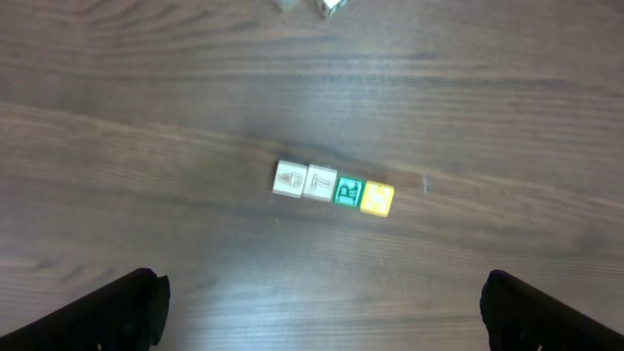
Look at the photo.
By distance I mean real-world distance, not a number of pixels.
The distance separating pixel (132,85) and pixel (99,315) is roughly twelve inches.
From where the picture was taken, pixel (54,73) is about twelve inches away.
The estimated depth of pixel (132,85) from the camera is thirteen inches.
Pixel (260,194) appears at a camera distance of fourteen inches.
